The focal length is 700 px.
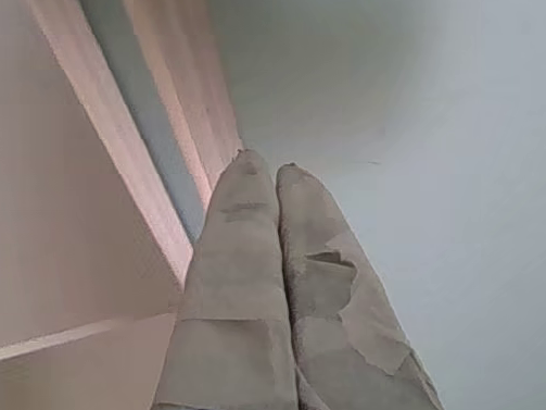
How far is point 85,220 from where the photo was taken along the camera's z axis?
0.523 meters

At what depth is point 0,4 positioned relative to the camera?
658 mm

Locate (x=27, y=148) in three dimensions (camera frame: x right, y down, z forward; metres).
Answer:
(-0.204, -0.047, 0.563)

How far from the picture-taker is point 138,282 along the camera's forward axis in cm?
49.3

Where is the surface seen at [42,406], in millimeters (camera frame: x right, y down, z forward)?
(-310, 270, 906)

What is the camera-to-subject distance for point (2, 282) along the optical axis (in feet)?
1.649

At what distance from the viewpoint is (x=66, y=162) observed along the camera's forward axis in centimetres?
55.3

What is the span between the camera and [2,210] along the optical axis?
0.535 metres

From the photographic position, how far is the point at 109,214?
0.523 metres

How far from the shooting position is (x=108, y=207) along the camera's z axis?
526 millimetres

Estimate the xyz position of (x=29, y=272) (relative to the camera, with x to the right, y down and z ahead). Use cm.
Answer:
(-18.2, 5.0, 50.4)

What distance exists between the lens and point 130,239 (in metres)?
0.510
